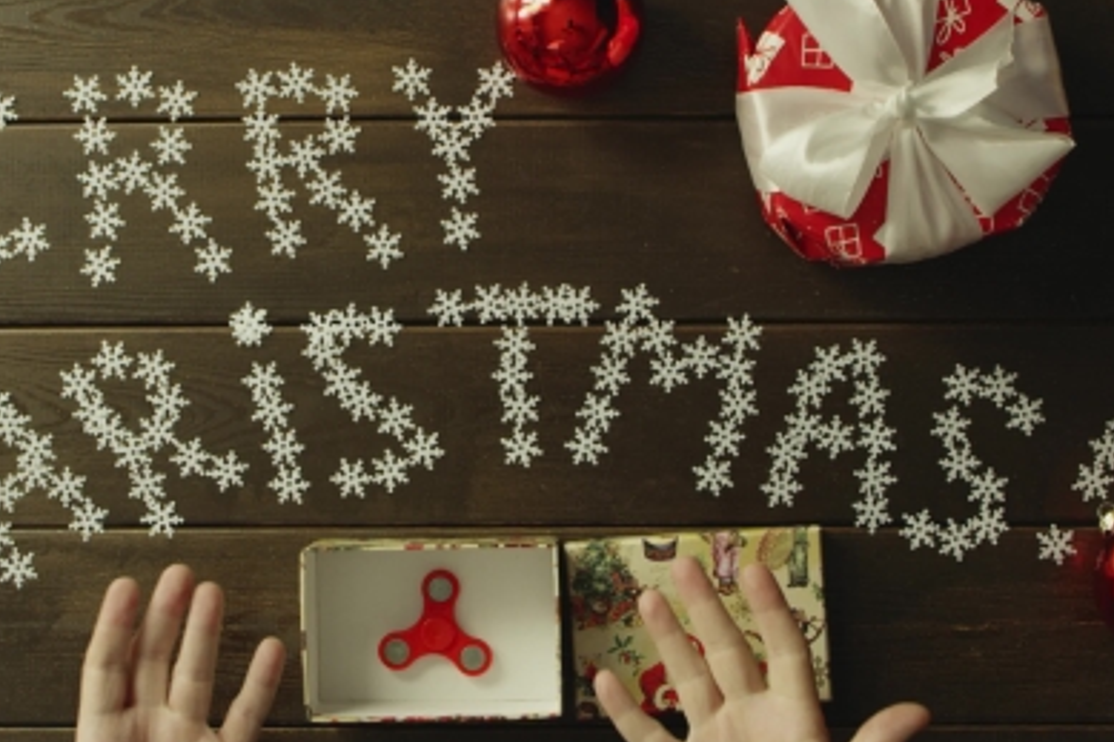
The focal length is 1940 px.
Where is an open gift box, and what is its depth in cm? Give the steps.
Pixel: (519, 623)
Edges: (302, 646), (817, 588)
Span in the image = √((817 - 302)² + (646 - 588)²) = 518 px
Real span ≈ 29.4 cm
Depth = focal length · real span / span in the image = 1940 · 29.4 / 518 = 110.1 cm
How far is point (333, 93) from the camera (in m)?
1.124
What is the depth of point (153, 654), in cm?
106.7
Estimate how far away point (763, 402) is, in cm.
112.1
